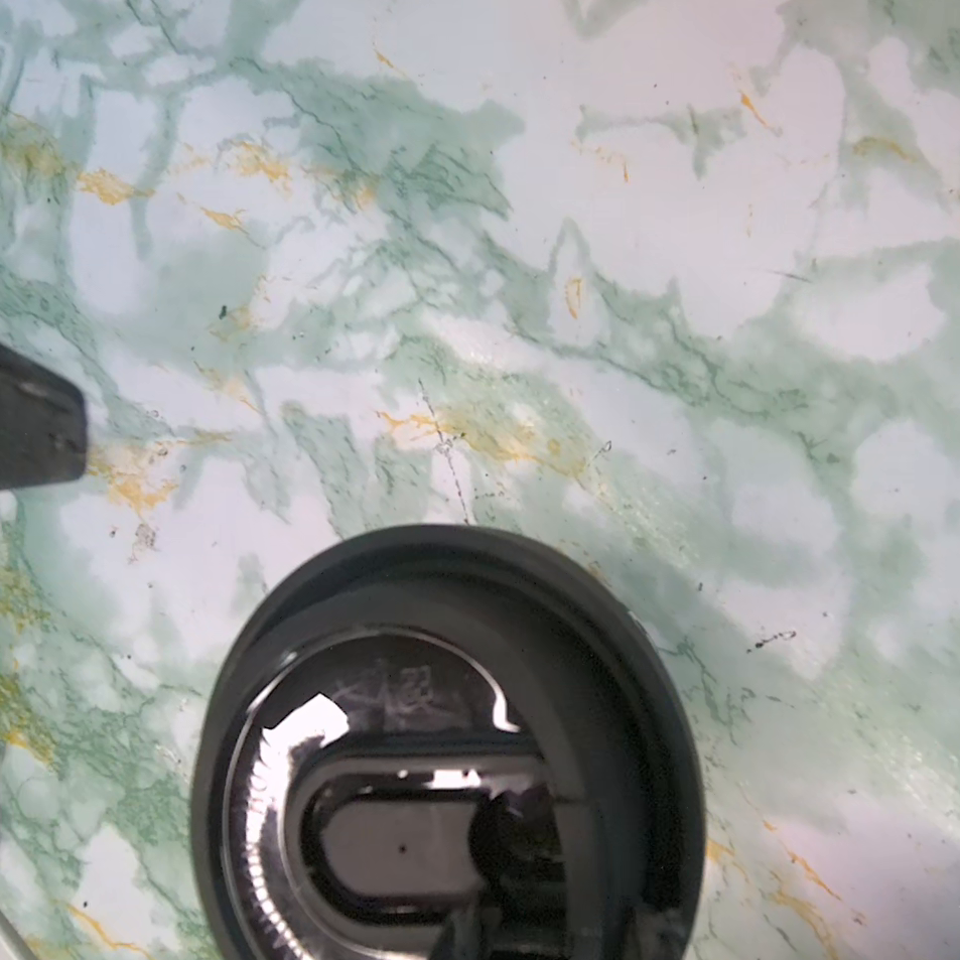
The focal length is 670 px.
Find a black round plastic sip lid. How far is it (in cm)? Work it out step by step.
Position in the image: (449, 749)
Endpoints: (197, 767), (704, 856)
Apparent size = √((704 − 197)² + (856 − 767)²) = 515 px
Real size ≈ 7.8 cm
Depth = focal length × real size ÷ apparent size = 670 × 7.8 ÷ 515 = 10.1 cm
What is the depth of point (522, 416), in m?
0.22
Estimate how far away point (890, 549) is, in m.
0.19
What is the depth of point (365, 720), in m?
0.10
